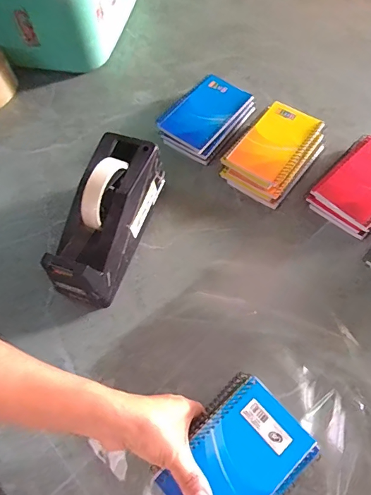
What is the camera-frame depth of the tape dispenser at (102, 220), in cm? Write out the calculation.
Edges: (141, 139), (69, 297)
True span parallel to the image plane ≈ 21.5 cm
Span in the image = sqrt((141 - 69)^2 + (297 - 139)^2) = 174 px
Focal length ≈ 400 px
Depth = focal length * true span / span in the image = 400 * 21.5 / 174 = 49.4 cm
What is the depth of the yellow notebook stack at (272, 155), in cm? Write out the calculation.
Edges: (306, 113), (242, 193)
True span parallel to the image plane ≈ 14.7 cm
Span in the image = sqrt((306 - 242)^2 + (193 - 113)^2) = 102 px
Depth = focal length * true span / span in the image = 400 * 14.7 / 102 = 57.6 cm
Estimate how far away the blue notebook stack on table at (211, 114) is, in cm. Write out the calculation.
Edges: (233, 85), (175, 150)
True span parallel to the image plane ≈ 13.2 cm
Span in the image = sqrt((233 - 175)^2 + (150 - 85)^2) = 87 px
Depth = focal length * true span / span in the image = 400 * 13.2 / 87 = 60.7 cm
